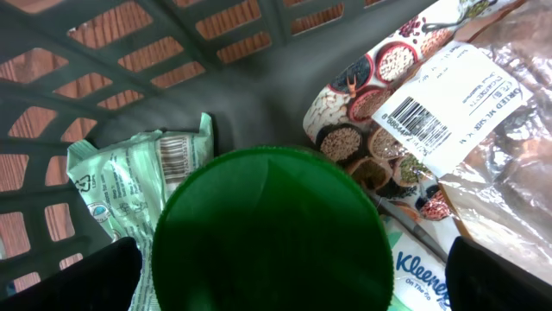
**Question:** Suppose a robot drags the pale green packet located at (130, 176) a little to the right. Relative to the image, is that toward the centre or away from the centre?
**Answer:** Toward the centre

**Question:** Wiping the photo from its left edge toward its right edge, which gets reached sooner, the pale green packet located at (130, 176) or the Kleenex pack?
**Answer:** The pale green packet

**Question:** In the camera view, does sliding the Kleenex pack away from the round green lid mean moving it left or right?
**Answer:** Right

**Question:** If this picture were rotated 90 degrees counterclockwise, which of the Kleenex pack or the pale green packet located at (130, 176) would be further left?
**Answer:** The pale green packet

